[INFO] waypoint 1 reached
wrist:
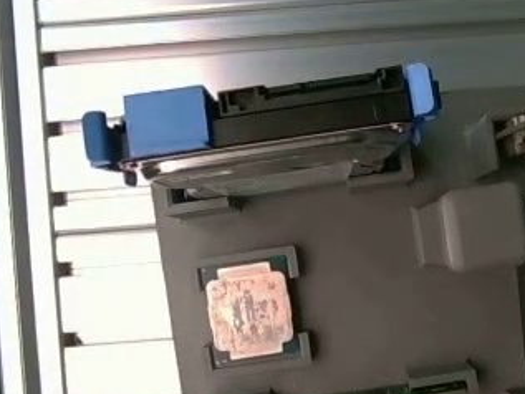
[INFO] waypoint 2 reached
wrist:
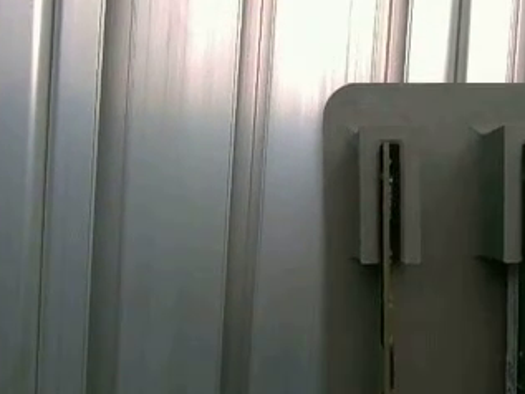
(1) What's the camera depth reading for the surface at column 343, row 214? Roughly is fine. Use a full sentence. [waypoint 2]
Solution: From the look of it, the surface at column 343, row 214 is 185 millimetres from the camera.
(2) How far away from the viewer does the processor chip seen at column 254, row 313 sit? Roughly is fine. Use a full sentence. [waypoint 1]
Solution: The processor chip seen at column 254, row 313 has a depth from the camera of 347 millimetres.
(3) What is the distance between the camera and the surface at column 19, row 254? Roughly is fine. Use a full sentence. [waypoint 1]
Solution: The surface at column 19, row 254 is at a depth of 387 millimetres.
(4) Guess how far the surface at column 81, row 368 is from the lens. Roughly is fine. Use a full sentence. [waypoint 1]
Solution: Measured from the camera, the surface at column 81, row 368 is 378 millimetres away.
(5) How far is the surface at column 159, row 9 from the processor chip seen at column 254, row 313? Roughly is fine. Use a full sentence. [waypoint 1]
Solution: In the real scene, the surface at column 159, row 9 and the processor chip seen at column 254, row 313 are separated by 181 millimetres, point to point.
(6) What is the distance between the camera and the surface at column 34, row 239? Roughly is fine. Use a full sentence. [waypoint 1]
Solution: The estimated depth of the surface at column 34, row 239 from the camera is 386 millimetres.
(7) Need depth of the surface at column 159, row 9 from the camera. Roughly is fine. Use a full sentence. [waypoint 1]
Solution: Looking through the camera, the surface at column 159, row 9 is about 387 millimetres away.
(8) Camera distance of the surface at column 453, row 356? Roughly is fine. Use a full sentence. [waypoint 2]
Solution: Seen from the camera, the surface at column 453, row 356 lies at a depth of 179 millimetres.
